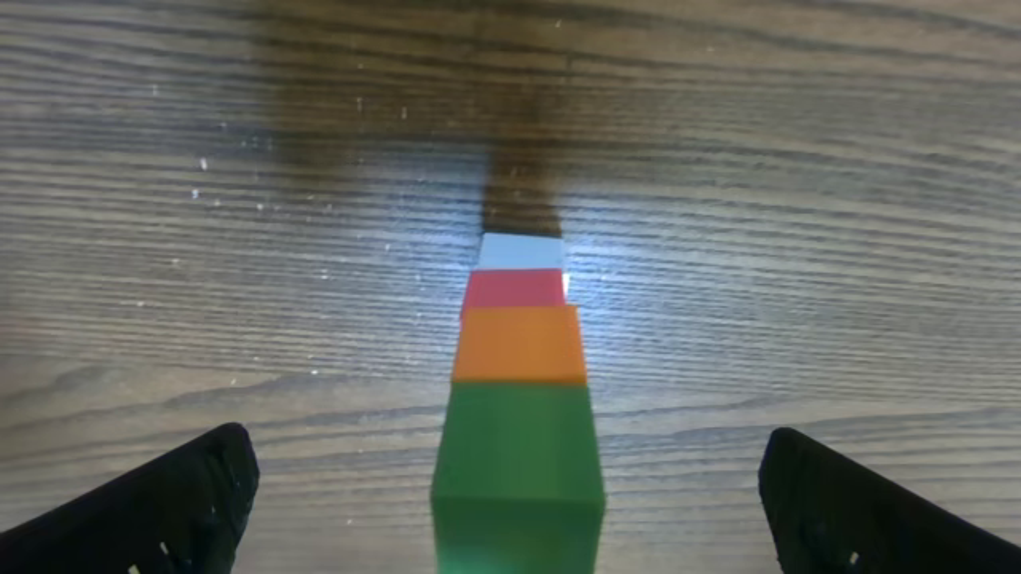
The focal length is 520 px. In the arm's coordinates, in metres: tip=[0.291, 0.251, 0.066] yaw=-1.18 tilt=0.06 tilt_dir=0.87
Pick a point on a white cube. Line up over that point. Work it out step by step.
White cube: at (522, 252)
Where the gripper would land: (509, 452)
Offset right in the picture ≈ 0.001 m
Offset up in the picture ≈ 0.013 m
Picture right, in the arm's axes = (cos(yaw), sin(yaw)) = (cos(-1.18), sin(-1.18)) = (0.381, -0.925)
Picture up, in the arm's axes = (-sin(yaw), cos(yaw)) = (0.925, 0.381)
Move = offset right × picture right + offset up × picture up = 0.001 × (0.381, -0.925) + 0.013 × (0.925, 0.381) = (0.012, 0.004) m
New position = tip + move = (0.291, 0.251) + (0.012, 0.004) = (0.303, 0.255) m
Length of the move = √(0.012² + 0.004²) = 0.013 m
Already lined up (within 0.02 m)? 0.013 < 0.02, so yes
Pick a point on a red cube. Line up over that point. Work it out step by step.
Red cube: at (517, 287)
Where the gripper would land: (509, 452)
Offset right in the picture ≈ 0.001 m
Offset up in the picture ≈ 0.017 m
Picture right, in the arm's axes = (cos(yaw), sin(yaw)) = (cos(-1.18), sin(-1.18)) = (0.381, -0.925)
Picture up, in the arm's axes = (-sin(yaw), cos(yaw)) = (0.925, 0.381)
Move = offset right × picture right + offset up × picture up = 0.001 × (0.381, -0.925) + 0.017 × (0.925, 0.381) = (0.016, 0.006) m
New position = tip + move = (0.291, 0.251) + (0.016, 0.006) = (0.307, 0.257) m
Length of the move = √(0.016² + 0.006²) = 0.017 m
Already lined up (within 0.02 m)? 0.017 < 0.02, so yes
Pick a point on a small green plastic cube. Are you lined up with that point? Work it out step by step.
Small green plastic cube: at (519, 455)
Where the gripper would land: (509, 452)
Offset right in the picture ≈ 0.002 m
Offset up in the picture ≈ 0.011 m
Picture right, in the arm's axes = (cos(yaw), sin(yaw)) = (cos(-1.18), sin(-1.18)) = (0.381, -0.925)
Picture up, in the arm's axes = (-sin(yaw), cos(yaw)) = (0.925, 0.381)
Move = offset right × picture right + offset up × picture up = 0.002 × (0.381, -0.925) + 0.011 × (0.925, 0.381) = (0.011, 0.002) m
New position = tip + move = (0.291, 0.251) + (0.011, 0.002) = (0.302, 0.253) m
Length of the move = √(0.011² + 0.002²) = 0.011 m
Lined up (within 0.02 m)? 0.011 < 0.02, so yes
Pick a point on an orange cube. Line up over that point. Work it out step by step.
Orange cube: at (519, 345)
Where the gripper would land: (509, 452)
Offset right in the picture ≈ 0.001 m
Offset up in the picture ≈ 0.015 m
Picture right, in the arm's axes = (cos(yaw), sin(yaw)) = (cos(-1.18), sin(-1.18)) = (0.381, -0.925)
Picture up, in the arm's axes = (-sin(yaw), cos(yaw)) = (0.925, 0.381)
Move = offset right × picture right + offset up × picture up = 0.001 × (0.381, -0.925) + 0.015 × (0.925, 0.381) = (0.014, 0.005) m
New position = tip + move = (0.291, 0.251) + (0.014, 0.005) = (0.305, 0.256) m
Length of the move = √(0.014² + 0.005²) = 0.015 m
Already lined up (within 0.02 m)? 0.015 < 0.02, so yes
